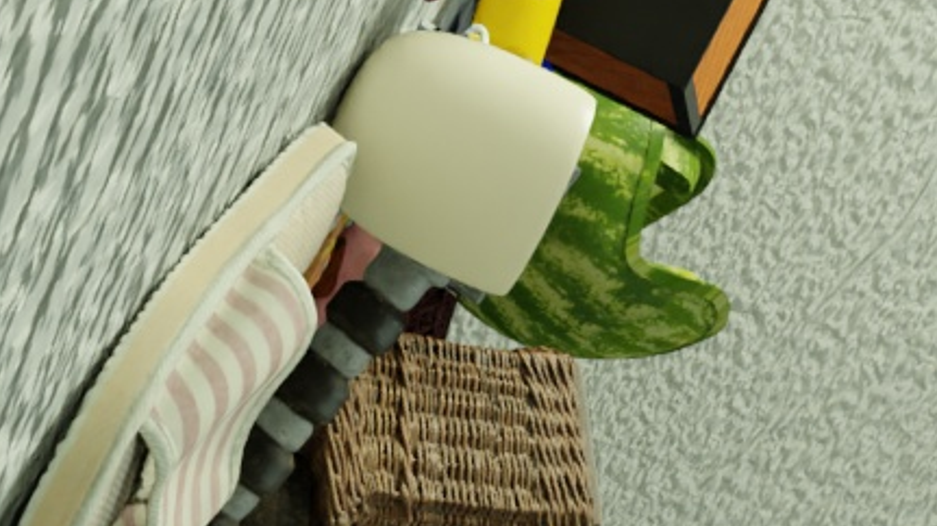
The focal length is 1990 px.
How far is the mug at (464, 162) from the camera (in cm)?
87.5
